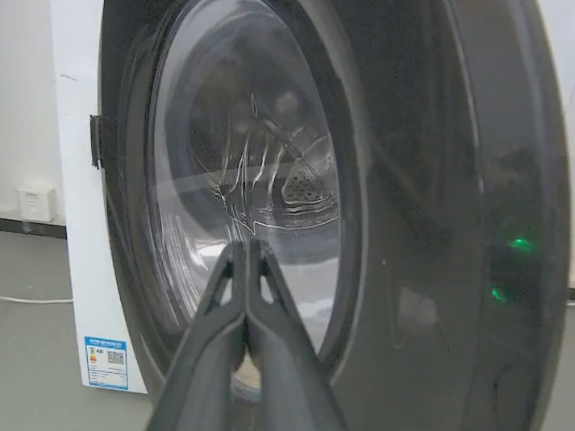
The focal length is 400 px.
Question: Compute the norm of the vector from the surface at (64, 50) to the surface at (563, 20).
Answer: 0.552 meters

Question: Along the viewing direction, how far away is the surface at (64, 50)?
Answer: 0.435 meters

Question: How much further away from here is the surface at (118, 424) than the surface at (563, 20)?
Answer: 0.178 meters

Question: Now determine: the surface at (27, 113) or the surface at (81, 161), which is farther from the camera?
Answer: The surface at (27, 113)

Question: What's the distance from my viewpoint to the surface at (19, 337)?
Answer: 0.760 meters

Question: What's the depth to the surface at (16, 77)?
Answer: 0.958 meters

